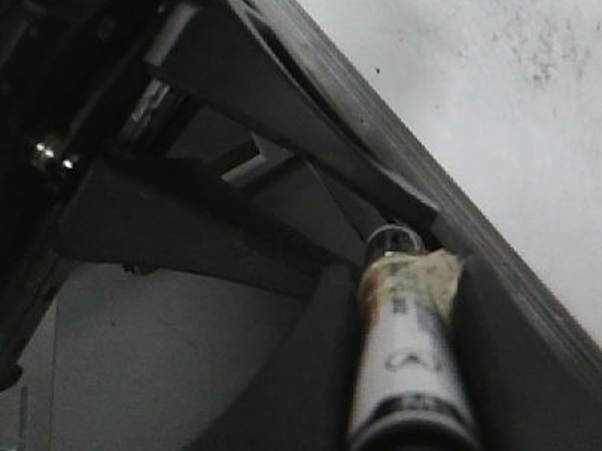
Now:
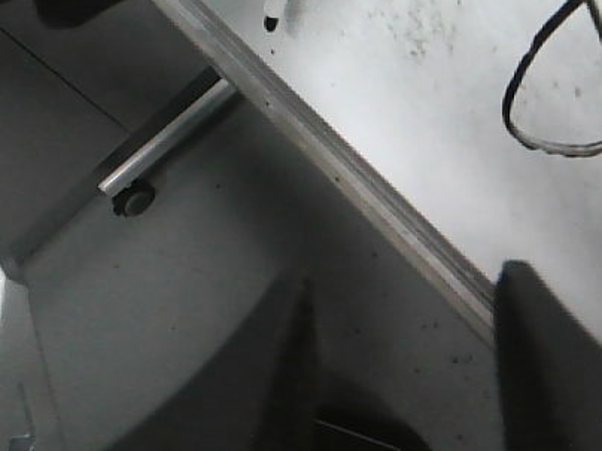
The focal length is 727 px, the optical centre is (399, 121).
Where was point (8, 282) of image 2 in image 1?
hidden
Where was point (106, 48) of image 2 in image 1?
hidden
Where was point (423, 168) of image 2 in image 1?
[525, 198]
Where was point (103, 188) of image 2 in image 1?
hidden
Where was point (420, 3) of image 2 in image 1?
[555, 28]
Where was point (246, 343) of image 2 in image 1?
on the gripper
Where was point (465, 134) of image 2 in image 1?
[580, 164]
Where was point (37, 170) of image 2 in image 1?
hidden
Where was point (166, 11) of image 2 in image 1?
[274, 26]
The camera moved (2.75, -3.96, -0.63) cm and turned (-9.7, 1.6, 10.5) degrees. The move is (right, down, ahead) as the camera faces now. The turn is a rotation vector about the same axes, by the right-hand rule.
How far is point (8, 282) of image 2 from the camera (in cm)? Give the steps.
Same point in image 1: hidden, so can't triangulate
Depth ≈ 41.8 cm
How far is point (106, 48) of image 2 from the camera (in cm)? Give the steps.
Same point in image 1: hidden, so can't triangulate
Depth ≈ 111.8 cm
